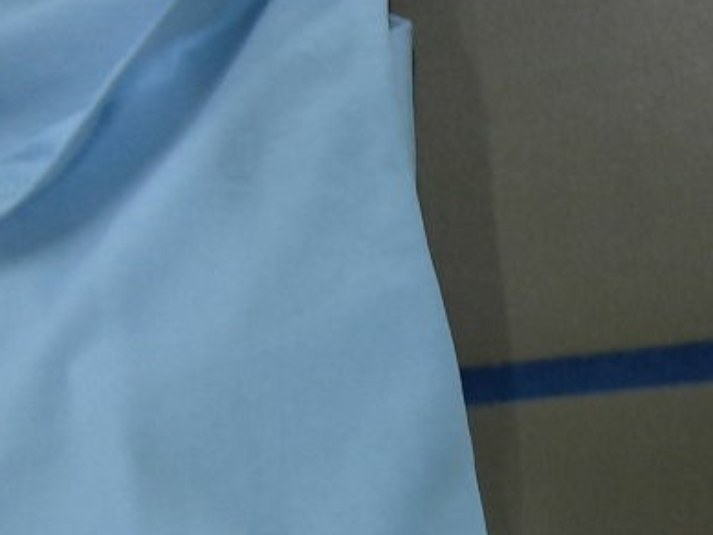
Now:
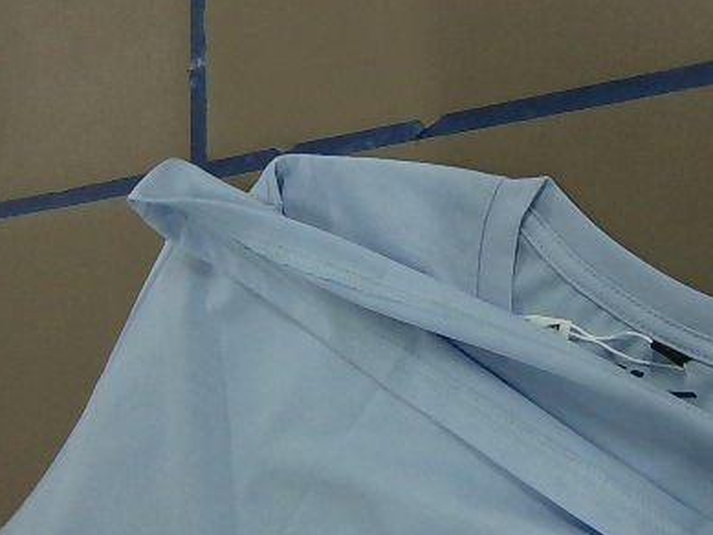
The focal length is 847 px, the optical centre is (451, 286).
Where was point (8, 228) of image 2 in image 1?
out of view
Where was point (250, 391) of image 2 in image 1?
out of view
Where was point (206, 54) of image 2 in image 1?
out of view
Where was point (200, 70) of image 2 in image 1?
out of view
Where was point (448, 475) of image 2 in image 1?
out of view
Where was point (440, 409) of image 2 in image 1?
out of view
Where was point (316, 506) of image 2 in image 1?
out of view
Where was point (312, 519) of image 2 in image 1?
out of view
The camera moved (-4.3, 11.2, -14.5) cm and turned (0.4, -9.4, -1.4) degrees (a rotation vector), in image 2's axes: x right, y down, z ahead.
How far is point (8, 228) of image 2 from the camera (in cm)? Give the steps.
Same point in image 1: out of view, so can't triangulate
Depth by eye ≈ 48.3 cm
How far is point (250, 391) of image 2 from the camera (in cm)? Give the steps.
Same point in image 1: out of view, so can't triangulate
Depth by eye ≈ 38.5 cm
